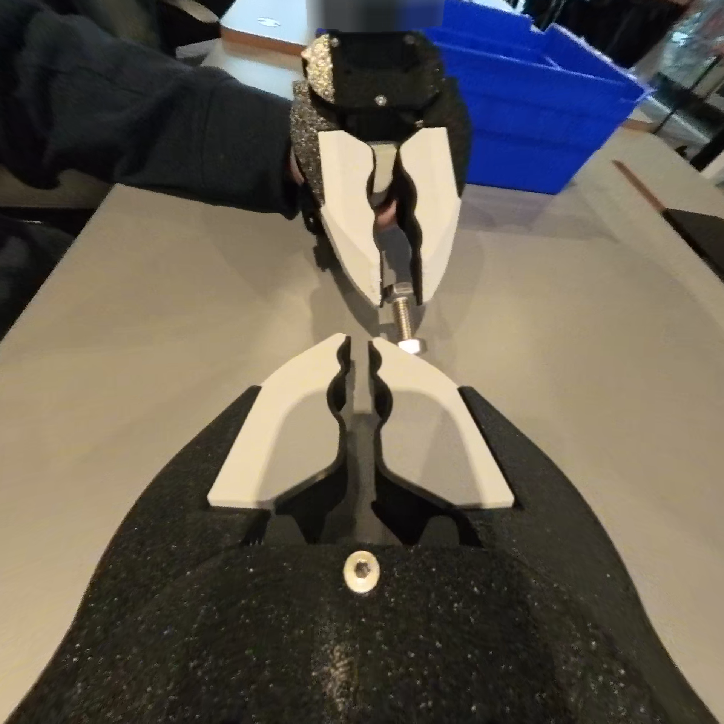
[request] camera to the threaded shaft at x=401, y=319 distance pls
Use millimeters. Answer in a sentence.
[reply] The camera sees the threaded shaft at x=401, y=319 at a depth of 150 mm.
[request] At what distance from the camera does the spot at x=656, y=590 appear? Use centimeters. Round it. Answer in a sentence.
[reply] Along the camera's viewing axis, the spot at x=656, y=590 is 15 cm out.
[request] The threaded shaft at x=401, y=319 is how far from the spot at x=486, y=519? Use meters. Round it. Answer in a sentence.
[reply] distance from the spot at x=486, y=519 to the threaded shaft at x=401, y=319 is roughly 0.10 m
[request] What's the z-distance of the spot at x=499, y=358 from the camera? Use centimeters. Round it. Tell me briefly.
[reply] The spot at x=499, y=358 sits 21 cm from the camera.
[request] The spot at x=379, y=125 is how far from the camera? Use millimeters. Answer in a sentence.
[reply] The distance from the camera to the spot at x=379, y=125 is 164 mm.
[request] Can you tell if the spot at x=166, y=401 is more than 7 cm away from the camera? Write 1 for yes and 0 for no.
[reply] 1
